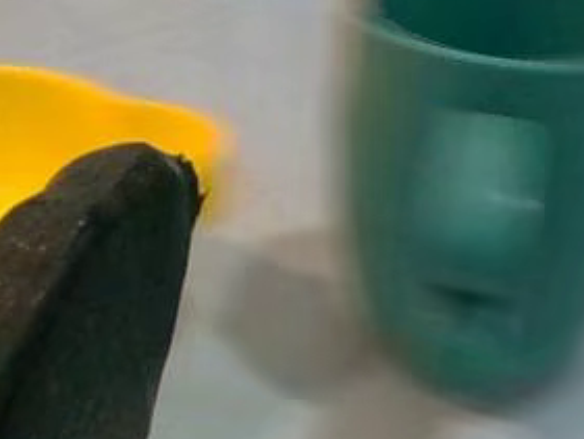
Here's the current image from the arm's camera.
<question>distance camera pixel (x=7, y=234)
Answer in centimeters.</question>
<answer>8 centimeters or so.</answer>
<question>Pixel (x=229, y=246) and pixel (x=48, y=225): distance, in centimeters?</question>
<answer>approx 18 centimeters</answer>
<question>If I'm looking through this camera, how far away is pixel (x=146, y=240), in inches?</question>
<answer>3 inches.</answer>
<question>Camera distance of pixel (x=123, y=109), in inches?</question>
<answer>About 9 inches.</answer>
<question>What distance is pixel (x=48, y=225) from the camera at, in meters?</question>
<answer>The camera is 0.08 meters from pixel (x=48, y=225).</answer>
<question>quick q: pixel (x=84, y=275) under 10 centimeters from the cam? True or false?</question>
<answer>true</answer>
